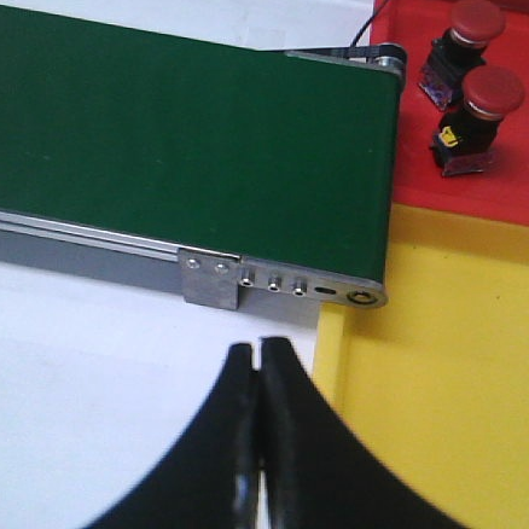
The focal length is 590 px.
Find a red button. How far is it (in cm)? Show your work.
Location: (477, 18)
Edges: (451, 19), (504, 19)
Size in pixels = 504 - 451 = 53 px
True size ≈ 3.5 cm
Distance = focal length × true size / size in pixels = 590 × 3.5 / 53 = 39.0 cm
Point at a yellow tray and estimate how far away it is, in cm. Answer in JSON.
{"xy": [493, 384], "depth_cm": 35.7}
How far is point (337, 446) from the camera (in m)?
0.076
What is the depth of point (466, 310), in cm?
38.0
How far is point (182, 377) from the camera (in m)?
0.354
